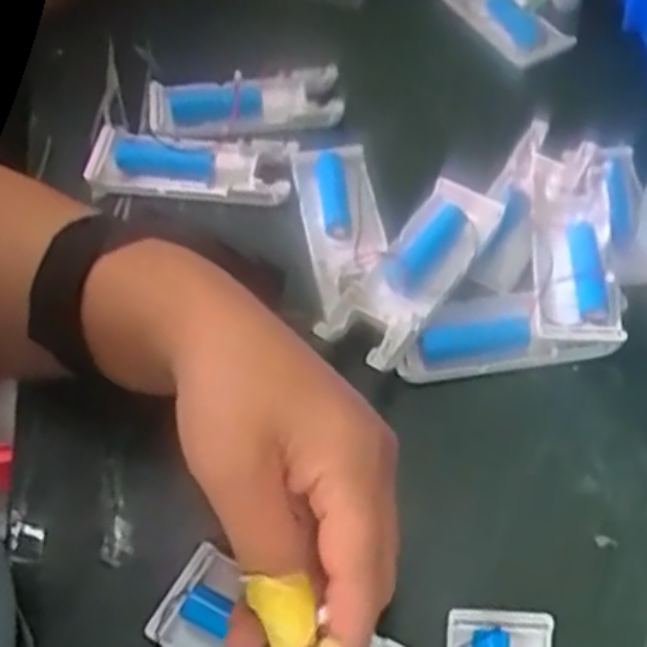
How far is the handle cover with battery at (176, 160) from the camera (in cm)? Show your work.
Endpoints: (87, 162), (291, 182)
Real size ≈ 11.0 cm
Size in the image = √((291 − 87)² + (182 − 162)²) = 205 px
Focal length ≈ 840 px
Depth = focal length × real size / size in the image = 840 × 11.0 / 205 = 45.1 cm
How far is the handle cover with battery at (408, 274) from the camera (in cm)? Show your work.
Endpoints: (493, 198), (368, 365)
Real size ≈ 9.8 cm
Size in the image = √((493 − 368)² + (365 − 198)²) = 209 px
Depth = focal length × real size / size in the image = 840 × 9.8 / 209 = 39.4 cm
